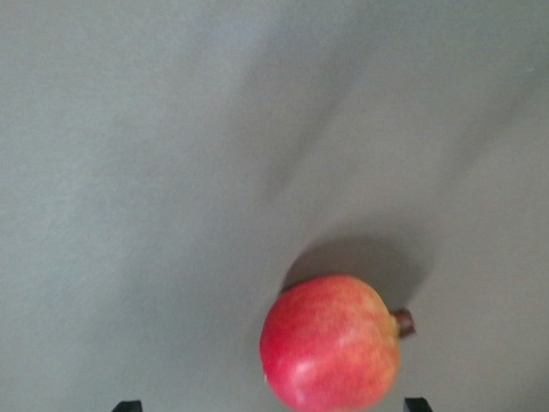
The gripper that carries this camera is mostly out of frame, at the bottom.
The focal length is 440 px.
Q: I need to line up with the red fruit at [329, 338]. How far sideways?
A: The left/right displacement of the red fruit at [329, 338] relative to the tool tip is 0.024 metres to the right.
Q: What's the z-distance of the red fruit at [329, 338] from the camera?
A: Measured from the camera, the red fruit at [329, 338] is 0.214 metres away.
